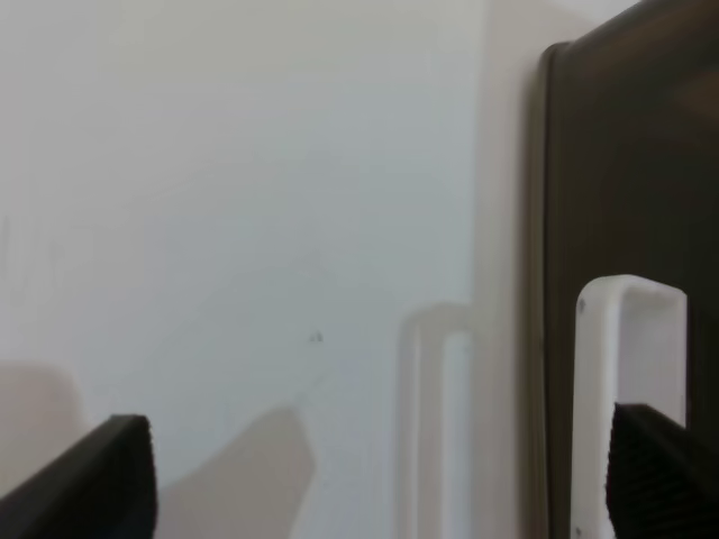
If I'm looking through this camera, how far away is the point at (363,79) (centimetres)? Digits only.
19.3
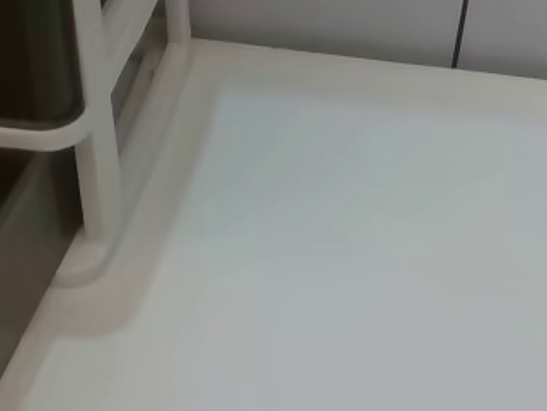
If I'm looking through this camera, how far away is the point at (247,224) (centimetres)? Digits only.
56.4
